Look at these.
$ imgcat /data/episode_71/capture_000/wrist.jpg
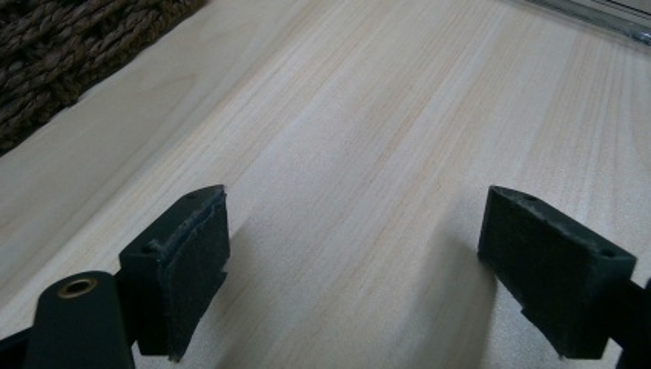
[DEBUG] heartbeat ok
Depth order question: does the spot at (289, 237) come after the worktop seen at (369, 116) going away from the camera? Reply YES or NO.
NO
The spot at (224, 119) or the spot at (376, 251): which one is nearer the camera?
the spot at (376, 251)
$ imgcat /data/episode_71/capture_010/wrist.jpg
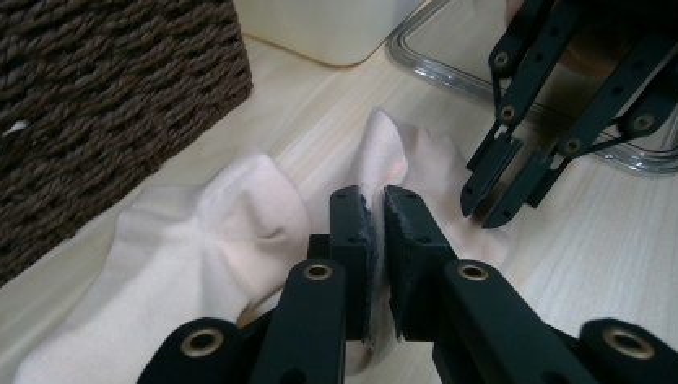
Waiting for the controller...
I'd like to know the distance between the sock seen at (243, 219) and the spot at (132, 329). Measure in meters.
0.063 m
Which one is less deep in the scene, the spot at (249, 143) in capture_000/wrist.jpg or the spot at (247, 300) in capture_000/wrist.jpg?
the spot at (247, 300) in capture_000/wrist.jpg
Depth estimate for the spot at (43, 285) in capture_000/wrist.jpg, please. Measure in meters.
0.098 m
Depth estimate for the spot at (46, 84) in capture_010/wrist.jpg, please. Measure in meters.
0.139 m
